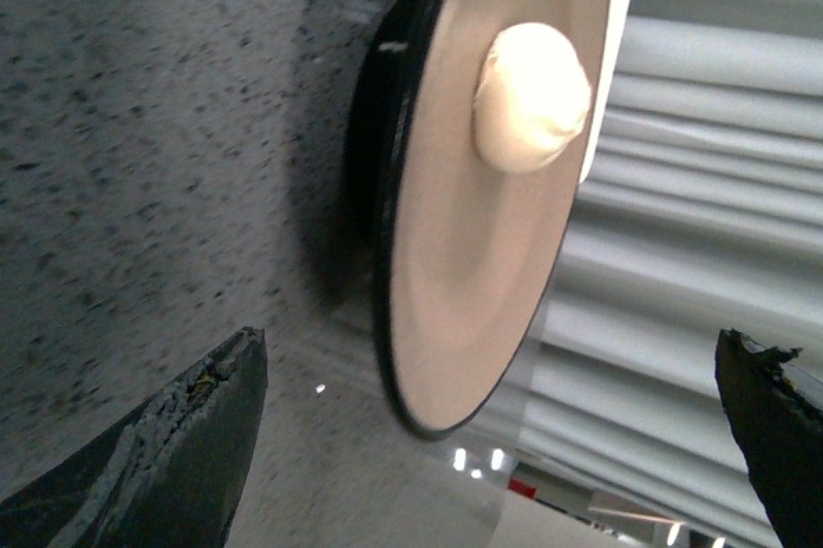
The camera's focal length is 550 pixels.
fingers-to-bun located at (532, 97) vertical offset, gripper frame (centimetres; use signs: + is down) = -1.0
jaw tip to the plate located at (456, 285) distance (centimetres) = 13.7
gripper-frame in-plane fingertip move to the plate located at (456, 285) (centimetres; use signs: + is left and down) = (-0.1, 7.2)
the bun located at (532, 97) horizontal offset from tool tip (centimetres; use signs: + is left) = -2.6
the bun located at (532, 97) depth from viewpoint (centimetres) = 19.5
